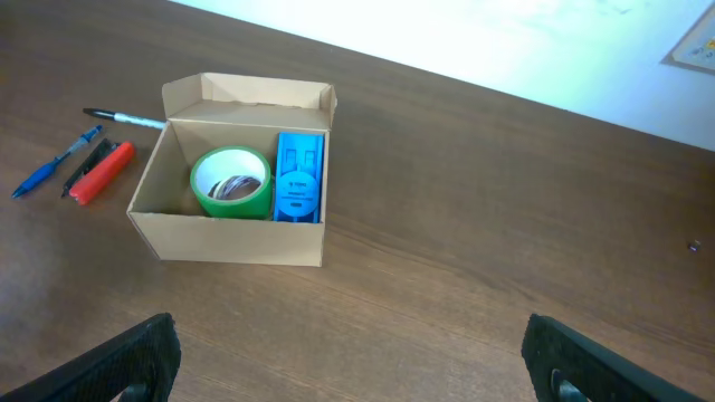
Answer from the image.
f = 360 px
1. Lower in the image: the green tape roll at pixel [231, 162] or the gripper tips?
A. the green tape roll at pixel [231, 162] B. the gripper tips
B.
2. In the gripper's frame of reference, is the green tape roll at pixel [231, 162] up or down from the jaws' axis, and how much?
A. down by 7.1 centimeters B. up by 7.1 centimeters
A.
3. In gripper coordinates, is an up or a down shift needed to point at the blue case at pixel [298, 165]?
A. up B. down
B.
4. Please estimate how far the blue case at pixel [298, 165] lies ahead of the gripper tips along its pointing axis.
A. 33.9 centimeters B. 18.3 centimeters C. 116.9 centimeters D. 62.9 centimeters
A.
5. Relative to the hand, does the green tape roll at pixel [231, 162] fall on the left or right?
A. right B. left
B.
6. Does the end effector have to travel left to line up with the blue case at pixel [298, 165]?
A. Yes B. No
A.
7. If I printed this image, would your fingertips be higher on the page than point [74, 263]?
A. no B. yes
A.
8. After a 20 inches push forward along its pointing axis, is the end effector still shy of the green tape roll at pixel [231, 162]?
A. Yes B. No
B.
